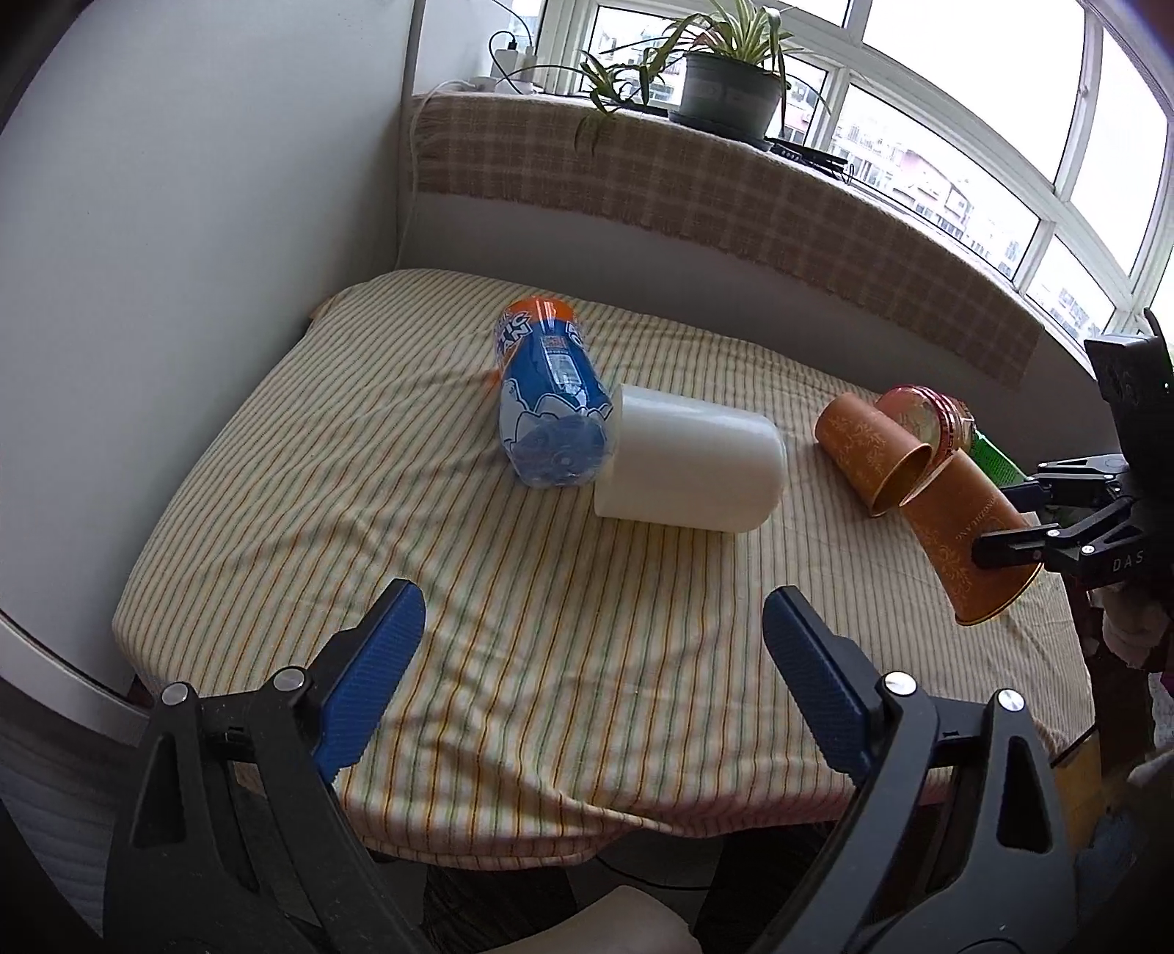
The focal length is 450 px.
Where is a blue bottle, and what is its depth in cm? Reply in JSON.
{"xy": [556, 405], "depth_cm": 22.3}
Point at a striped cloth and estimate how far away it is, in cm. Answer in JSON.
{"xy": [593, 687], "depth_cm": 18.8}
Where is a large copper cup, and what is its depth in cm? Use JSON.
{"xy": [878, 455], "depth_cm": 27.3}
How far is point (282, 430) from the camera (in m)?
0.251
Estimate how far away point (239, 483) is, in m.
0.216
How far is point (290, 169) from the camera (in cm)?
27.2
